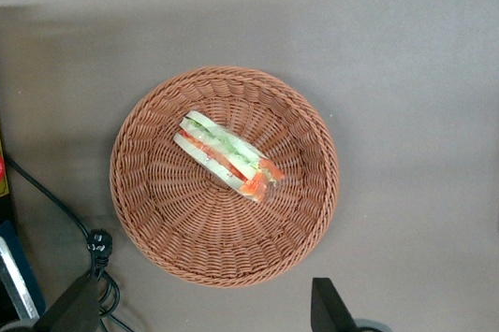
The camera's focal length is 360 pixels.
Hey, how wide's the sandwich, in centimeters?
=> 5.0 cm
Hey, how wide's the basket, in centimeters?
=> 29.4 cm
